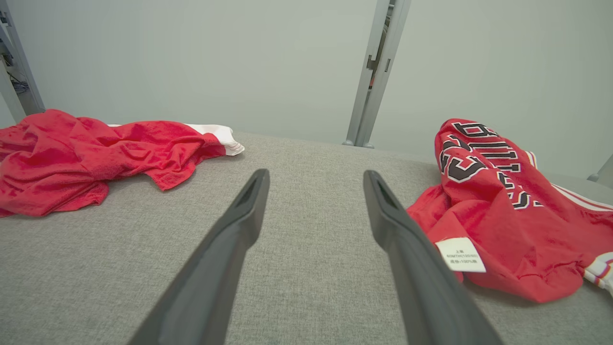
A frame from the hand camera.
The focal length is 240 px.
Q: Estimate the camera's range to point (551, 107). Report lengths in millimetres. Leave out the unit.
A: 709
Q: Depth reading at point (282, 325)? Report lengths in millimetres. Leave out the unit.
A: 168
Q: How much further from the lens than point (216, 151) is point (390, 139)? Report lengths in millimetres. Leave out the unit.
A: 441
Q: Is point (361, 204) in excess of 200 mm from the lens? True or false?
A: True.
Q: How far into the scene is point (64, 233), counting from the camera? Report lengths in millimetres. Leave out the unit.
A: 207
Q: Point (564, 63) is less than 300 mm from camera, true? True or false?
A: False.
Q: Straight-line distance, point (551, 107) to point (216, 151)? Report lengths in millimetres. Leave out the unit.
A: 1002
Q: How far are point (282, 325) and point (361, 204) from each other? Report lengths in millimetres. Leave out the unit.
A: 161
